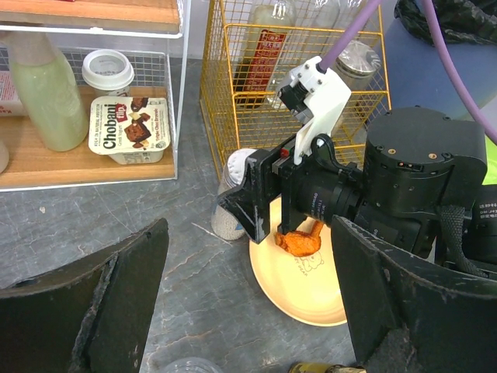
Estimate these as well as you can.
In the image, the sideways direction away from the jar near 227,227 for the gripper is right.
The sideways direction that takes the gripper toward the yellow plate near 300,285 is right.
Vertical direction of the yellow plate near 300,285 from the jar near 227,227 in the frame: down
